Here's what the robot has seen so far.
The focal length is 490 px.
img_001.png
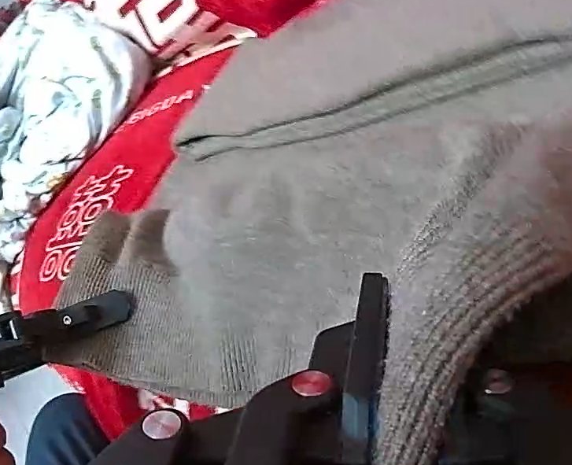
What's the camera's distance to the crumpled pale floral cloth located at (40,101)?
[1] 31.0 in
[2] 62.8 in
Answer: [1]
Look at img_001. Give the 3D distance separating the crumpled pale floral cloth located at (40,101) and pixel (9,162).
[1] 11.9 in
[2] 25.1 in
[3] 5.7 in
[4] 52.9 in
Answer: [3]
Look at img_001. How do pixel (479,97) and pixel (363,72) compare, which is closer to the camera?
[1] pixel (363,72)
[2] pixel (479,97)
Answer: [2]
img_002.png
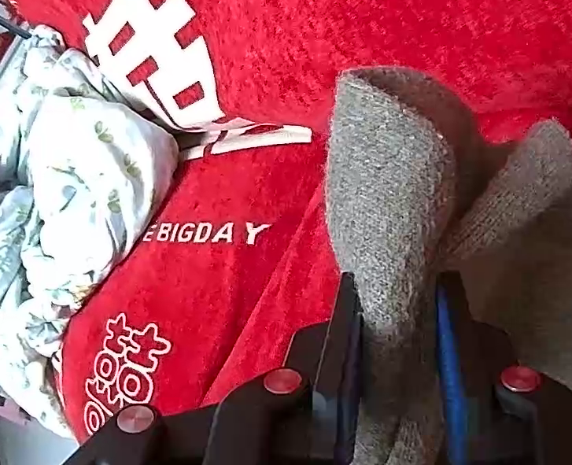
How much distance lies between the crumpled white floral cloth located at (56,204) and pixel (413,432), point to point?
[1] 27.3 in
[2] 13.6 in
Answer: [1]
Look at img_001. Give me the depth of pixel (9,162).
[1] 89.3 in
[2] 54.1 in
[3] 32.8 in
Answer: [3]
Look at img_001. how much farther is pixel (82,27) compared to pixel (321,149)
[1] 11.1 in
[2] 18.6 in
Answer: [2]
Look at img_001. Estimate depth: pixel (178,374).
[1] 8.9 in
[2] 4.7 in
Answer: [1]
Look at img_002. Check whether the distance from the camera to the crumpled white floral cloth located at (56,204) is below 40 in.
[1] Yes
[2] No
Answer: [1]
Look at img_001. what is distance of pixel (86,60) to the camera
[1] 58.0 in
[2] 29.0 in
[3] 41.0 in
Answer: [2]
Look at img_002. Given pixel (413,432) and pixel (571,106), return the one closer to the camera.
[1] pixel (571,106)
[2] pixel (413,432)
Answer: [2]
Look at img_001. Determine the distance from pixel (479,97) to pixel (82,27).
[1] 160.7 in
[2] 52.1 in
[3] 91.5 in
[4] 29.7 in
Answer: [4]
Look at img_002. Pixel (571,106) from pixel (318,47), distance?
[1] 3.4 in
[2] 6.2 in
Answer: [2]
